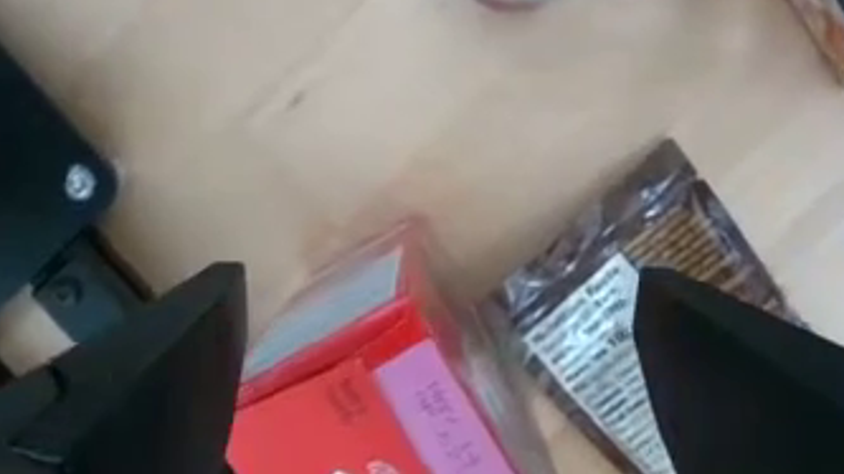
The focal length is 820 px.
Was the camera aimed too far right to have the brown foil packet at [655, 224] centred?
no

In a left-to-right mirrored copy of this picture, which half holds the brown foil packet at [655, 224]: right or left?
left

